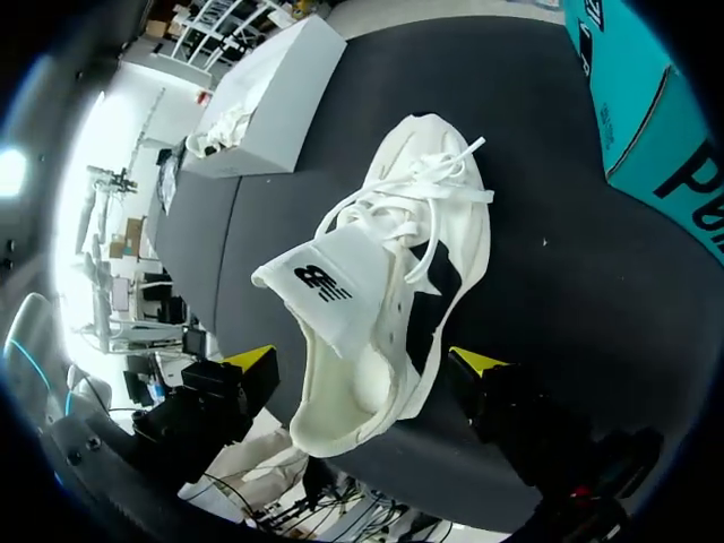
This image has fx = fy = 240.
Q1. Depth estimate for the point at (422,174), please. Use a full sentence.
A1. The point at (422,174) lies at roughly 134 millimeters from the camera.

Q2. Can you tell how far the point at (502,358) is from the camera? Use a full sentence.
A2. The depth at the point at (502,358) is 169 millimeters.

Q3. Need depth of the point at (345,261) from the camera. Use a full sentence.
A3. In this image, the depth of the point at (345,261) is roughly 112 millimeters.

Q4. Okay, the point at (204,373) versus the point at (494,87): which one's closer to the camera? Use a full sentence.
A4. Comparing the point at (204,373) and the point at (494,87), the smaller distance from the camera belongs to the point at (204,373).

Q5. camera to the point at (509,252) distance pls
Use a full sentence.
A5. The picture puts the point at (509,252) at a depth of 174 millimeters.

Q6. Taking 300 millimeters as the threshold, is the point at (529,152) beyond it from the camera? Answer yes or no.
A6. No

